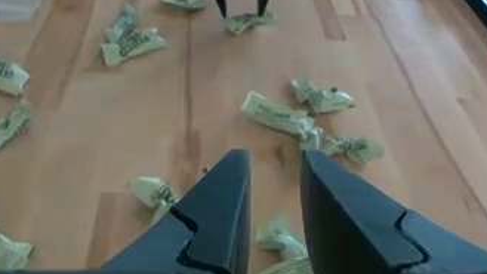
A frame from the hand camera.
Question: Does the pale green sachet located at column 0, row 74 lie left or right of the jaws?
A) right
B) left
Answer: B)

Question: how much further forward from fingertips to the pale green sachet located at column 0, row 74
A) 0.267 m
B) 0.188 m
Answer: A)

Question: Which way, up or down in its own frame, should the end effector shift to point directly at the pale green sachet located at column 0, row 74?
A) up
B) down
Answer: B)

